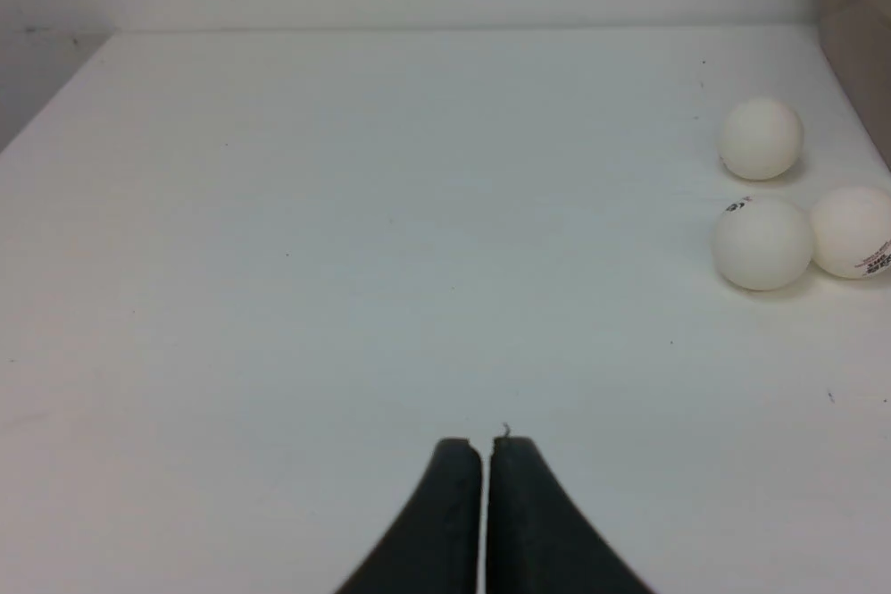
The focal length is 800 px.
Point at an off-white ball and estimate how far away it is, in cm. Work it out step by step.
Location: (858, 217)
Endpoints: (855, 187), (865, 277)
Span in the image = sqrt((865 - 855)**2 + (277 - 187)**2) = 91 px
Physical span ~ 3.8 cm
Distance = focal length * physical span / span in the image = 800 * 3.8 / 91 = 33.4 cm
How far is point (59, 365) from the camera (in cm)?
33.5
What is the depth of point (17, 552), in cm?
27.2
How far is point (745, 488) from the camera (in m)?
0.281
